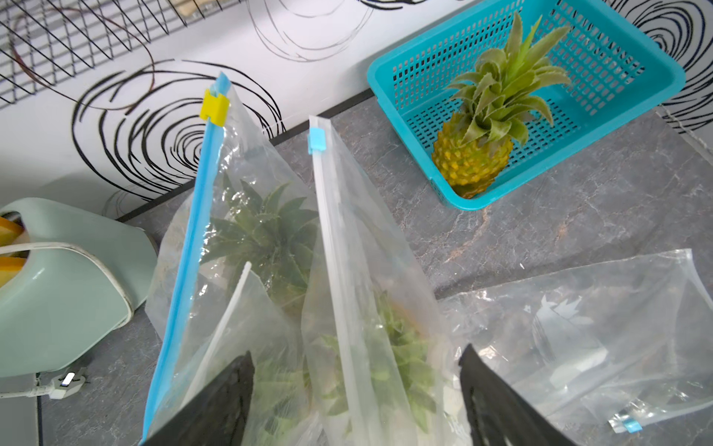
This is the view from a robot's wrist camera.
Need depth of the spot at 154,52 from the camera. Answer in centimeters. Depth: 31.9 centimeters.
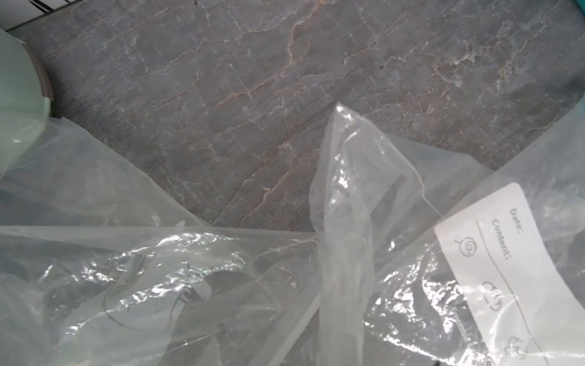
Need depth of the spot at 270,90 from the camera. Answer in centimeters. Depth: 29.5 centimeters.
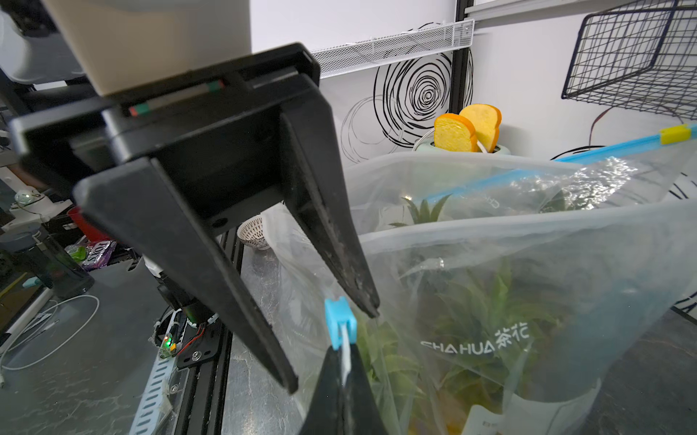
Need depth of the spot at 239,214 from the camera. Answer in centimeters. Depth: 12.3 centimeters.
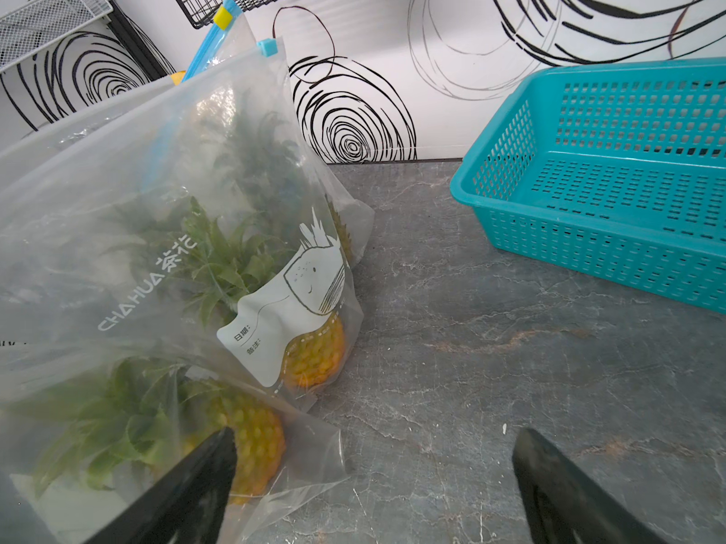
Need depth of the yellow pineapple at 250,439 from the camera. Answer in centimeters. Depth: 27.6 centimeters.
